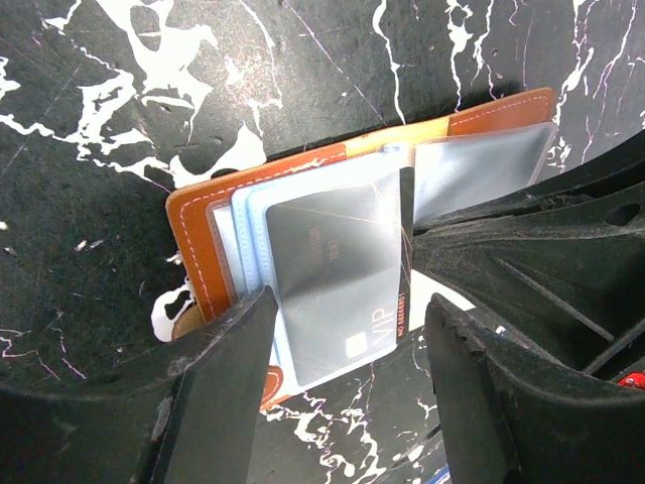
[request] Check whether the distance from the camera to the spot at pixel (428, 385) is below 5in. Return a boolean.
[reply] False
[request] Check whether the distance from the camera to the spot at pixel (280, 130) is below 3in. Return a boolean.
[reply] False
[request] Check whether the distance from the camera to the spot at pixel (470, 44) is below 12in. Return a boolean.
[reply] True
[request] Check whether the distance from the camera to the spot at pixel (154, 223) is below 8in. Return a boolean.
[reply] True
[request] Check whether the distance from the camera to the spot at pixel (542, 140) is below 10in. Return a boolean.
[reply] True
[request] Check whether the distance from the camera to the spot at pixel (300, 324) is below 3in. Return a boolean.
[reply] False
